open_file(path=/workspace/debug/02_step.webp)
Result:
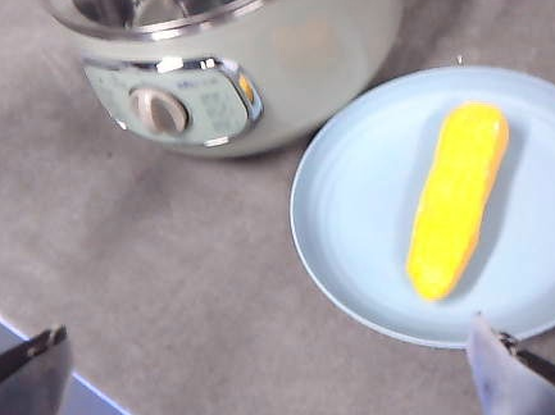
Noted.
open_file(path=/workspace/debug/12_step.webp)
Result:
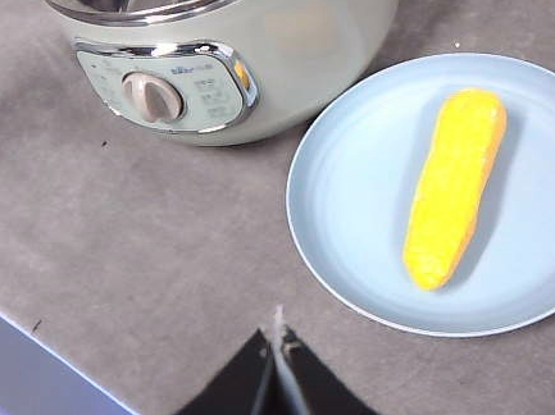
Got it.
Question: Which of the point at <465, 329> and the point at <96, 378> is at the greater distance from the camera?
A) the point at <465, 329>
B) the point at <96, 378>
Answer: B) the point at <96, 378>

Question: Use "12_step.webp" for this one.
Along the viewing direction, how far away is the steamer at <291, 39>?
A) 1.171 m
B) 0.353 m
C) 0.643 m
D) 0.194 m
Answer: B) 0.353 m

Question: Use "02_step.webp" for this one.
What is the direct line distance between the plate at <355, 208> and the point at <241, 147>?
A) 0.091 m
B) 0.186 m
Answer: A) 0.091 m

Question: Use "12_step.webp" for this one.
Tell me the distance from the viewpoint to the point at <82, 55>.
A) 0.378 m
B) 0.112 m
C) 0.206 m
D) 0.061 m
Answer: A) 0.378 m

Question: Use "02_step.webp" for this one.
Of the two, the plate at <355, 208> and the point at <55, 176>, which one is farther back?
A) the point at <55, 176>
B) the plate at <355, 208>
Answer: A) the point at <55, 176>

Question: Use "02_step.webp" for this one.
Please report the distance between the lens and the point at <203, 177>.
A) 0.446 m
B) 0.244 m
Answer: A) 0.446 m

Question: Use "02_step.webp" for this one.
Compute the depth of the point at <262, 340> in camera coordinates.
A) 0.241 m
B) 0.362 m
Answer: B) 0.362 m

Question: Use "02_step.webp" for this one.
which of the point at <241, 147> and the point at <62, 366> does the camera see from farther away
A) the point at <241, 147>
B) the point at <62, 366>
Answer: A) the point at <241, 147>

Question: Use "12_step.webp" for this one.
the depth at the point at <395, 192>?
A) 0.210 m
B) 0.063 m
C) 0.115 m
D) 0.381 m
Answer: D) 0.381 m

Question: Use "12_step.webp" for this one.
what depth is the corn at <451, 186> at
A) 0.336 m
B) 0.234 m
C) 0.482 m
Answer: A) 0.336 m

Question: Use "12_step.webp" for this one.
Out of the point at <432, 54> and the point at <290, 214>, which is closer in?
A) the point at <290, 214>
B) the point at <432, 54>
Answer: A) the point at <290, 214>

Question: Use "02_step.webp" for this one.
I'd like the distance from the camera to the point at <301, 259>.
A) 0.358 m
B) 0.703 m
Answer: A) 0.358 m

